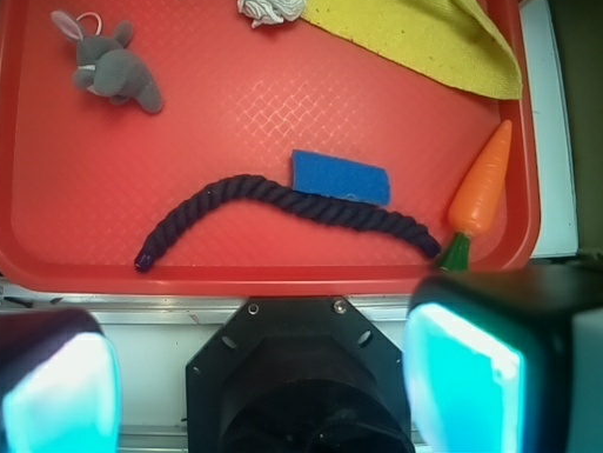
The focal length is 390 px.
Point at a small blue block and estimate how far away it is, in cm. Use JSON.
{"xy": [341, 177], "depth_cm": 27.4}
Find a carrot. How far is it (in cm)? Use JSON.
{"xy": [482, 192], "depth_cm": 27.5}
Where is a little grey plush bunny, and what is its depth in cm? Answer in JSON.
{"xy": [109, 67], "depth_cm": 25.3}
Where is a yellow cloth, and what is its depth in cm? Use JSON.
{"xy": [413, 6], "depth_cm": 30.3}
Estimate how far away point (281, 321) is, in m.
0.266
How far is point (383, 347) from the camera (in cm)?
26.6
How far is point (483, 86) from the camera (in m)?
0.295
